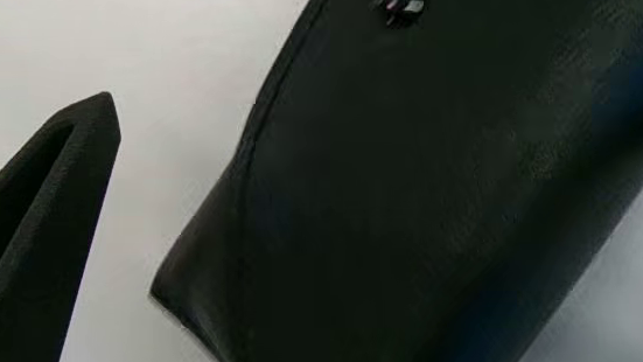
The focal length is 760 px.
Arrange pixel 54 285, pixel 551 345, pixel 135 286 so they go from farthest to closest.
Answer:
pixel 135 286 > pixel 551 345 > pixel 54 285

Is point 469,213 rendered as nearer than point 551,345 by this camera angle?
Yes

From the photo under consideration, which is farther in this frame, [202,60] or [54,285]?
[202,60]

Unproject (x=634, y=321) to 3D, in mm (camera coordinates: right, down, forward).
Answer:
(70, 31, 167)

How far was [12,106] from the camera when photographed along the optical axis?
22.2 centimetres

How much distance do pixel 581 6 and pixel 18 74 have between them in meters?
0.172

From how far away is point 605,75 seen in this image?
109 millimetres

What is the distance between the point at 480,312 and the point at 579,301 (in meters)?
0.068

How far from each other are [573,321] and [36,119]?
15.6 cm

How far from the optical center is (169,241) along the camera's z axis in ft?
0.663

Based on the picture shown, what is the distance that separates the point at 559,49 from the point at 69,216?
74mm

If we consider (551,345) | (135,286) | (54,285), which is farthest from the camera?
(135,286)

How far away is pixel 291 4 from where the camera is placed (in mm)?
202

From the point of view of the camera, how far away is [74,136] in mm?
113

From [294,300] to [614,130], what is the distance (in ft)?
0.179

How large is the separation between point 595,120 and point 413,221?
30mm

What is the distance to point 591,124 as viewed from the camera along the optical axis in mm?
109

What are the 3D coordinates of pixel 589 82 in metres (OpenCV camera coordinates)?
(0.039, -0.014, 0.109)

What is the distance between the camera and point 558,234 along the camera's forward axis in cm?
11.3

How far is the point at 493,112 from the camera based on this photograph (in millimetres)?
111

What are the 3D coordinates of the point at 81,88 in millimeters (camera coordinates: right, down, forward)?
(-69, -27, 216)

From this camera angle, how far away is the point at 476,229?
11.1 cm
